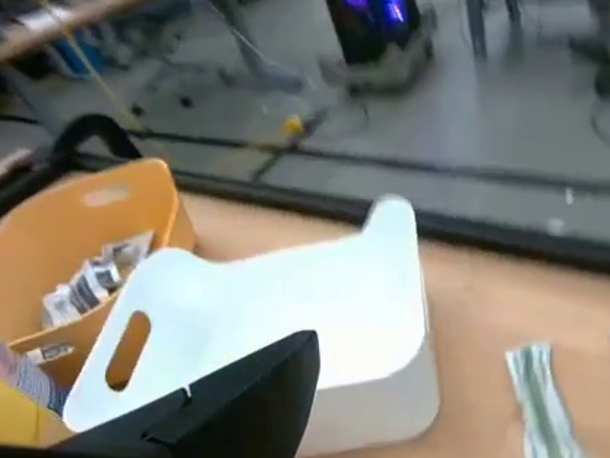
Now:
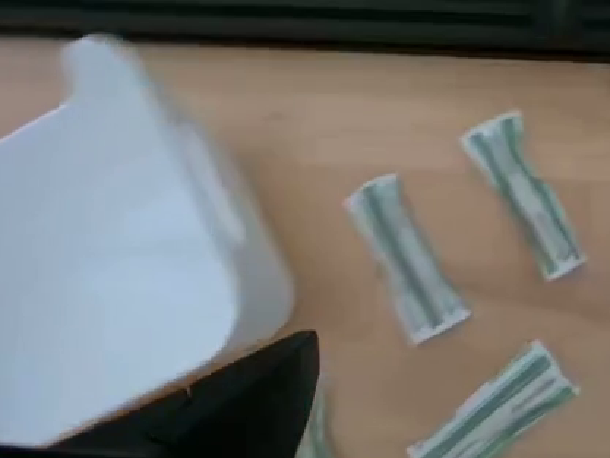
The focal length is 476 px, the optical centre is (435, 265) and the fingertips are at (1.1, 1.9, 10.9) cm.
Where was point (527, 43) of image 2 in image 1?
out of view
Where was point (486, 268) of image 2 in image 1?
out of view
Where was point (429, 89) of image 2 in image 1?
[592, 294]
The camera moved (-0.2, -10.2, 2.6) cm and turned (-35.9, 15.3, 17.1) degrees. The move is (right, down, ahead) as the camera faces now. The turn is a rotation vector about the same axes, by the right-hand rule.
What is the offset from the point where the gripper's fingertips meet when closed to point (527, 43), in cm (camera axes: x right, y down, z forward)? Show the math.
In image 1: out of view, so can't triangulate
Depth by eye ≈ 24.6 cm
Right of the camera = (x - centre x) · depth / focal length = (527 - 435) · 24.6 / 476 = 4.8 cm
Down from the camera = (y - centre y) · depth / focal length = (43 - 265) · 24.6 / 476 = -11.5 cm
From the fingertips = (right, down, depth) - fingertips = (4.8, -11.5, 24.6) - (1.1, 1.9, 10.9) = (3.7, -13.4, 13.7) cm
If I closed now, would that point be between the fingertips? no
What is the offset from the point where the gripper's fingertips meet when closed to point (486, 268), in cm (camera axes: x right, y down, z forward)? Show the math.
In image 1: out of view, so can't triangulate
Depth by eye ≈ 24.6 cm
Right of the camera = (x - centre x) · depth / focal length = (486 - 435) · 24.6 / 476 = 2.6 cm
Down from the camera = (y - centre y) · depth / focal length = (268 - 265) · 24.6 / 476 = 0.2 cm
From the fingertips = (right, down, depth) - fingertips = (2.6, 0.2, 24.6) - (1.1, 1.9, 10.9) = (1.5, -1.7, 13.7) cm
If I closed now, would that point be between the fingertips? no
